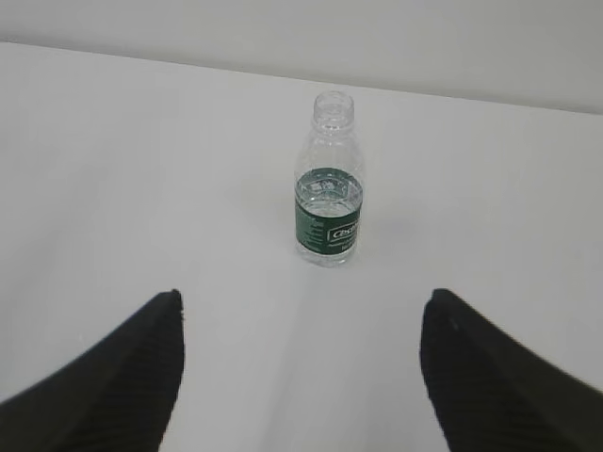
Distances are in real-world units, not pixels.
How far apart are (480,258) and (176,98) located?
1.398 ft

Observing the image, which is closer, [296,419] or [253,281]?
[296,419]

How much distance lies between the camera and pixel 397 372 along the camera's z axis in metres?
0.373

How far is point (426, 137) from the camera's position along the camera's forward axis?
0.558m

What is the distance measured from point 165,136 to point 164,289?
220 millimetres

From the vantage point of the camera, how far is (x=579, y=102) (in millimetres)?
603

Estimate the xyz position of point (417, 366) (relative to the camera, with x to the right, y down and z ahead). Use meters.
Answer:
(0.092, 0.127, 0.376)

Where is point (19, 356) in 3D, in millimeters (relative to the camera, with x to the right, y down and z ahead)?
(-237, 122, 389)

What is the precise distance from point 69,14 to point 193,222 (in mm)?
432

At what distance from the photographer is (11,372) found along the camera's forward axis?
380mm

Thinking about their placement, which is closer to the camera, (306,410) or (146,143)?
(306,410)

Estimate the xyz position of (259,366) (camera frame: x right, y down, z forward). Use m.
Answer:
(-0.036, 0.128, 0.379)

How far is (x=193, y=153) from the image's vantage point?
547mm

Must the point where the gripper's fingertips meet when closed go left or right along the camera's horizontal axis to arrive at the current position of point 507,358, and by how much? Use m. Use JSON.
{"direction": "right", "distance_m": 0.038}

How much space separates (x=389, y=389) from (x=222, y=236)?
0.213 m

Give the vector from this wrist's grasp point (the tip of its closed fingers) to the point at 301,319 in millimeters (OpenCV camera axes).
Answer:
(-1, 71, 284)

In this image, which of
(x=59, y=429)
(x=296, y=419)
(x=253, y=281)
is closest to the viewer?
(x=59, y=429)

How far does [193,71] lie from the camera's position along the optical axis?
0.656 metres

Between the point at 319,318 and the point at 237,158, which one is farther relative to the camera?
the point at 237,158

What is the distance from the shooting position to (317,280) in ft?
1.416

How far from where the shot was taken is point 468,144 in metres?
0.548

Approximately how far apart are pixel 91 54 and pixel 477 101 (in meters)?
0.553

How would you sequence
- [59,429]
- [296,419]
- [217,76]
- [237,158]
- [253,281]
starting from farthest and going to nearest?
[217,76] > [237,158] > [253,281] > [296,419] > [59,429]

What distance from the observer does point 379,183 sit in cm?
51.1

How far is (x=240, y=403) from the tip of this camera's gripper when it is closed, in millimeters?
274

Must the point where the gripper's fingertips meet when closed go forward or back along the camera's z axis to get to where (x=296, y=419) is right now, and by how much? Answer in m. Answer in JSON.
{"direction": "forward", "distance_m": 0.230}

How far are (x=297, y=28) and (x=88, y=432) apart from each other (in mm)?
613
